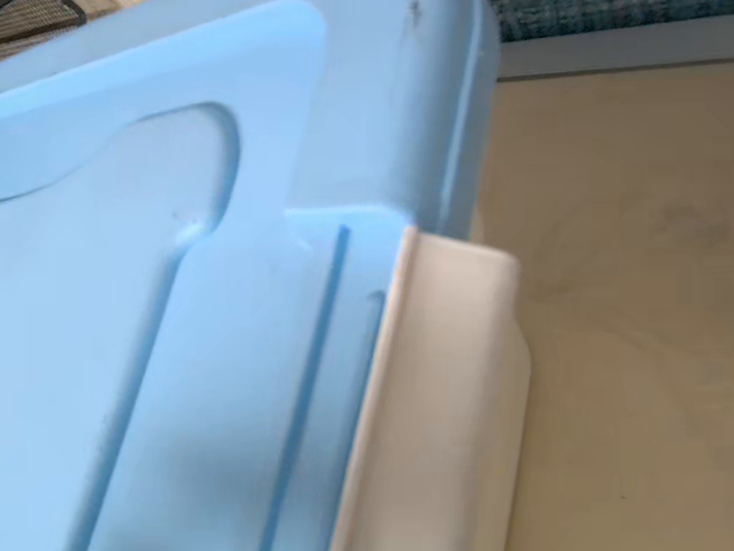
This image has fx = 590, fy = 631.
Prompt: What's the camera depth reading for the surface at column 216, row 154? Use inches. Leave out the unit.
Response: 5.0

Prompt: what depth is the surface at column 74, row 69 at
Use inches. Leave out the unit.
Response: 6.7

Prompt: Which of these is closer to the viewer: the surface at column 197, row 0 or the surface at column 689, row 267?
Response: surface at column 197, row 0

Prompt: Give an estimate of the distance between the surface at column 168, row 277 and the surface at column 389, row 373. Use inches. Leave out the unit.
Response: 2.2

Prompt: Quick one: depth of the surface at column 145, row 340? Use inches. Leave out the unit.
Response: 4.6

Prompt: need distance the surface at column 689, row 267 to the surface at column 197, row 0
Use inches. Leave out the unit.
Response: 8.1

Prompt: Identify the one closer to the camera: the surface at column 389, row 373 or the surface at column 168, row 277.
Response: surface at column 389, row 373

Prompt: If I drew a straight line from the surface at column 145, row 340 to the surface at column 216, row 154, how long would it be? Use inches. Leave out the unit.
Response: 1.6

